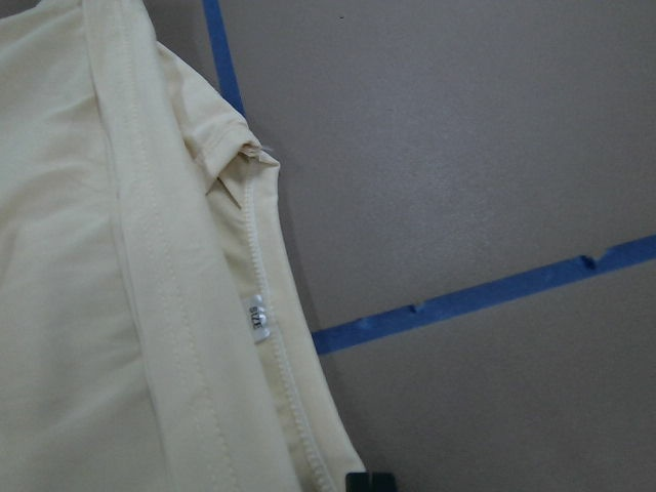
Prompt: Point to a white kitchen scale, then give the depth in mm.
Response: I can't tell, because I don't see any white kitchen scale.

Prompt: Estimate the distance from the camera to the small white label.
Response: 200 mm

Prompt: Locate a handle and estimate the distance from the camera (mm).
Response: There isn't a handle in this view.

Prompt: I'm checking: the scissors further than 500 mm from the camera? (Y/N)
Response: I don't see the scissors anywhere in the frame.

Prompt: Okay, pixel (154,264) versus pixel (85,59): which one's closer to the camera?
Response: Pixel (154,264)

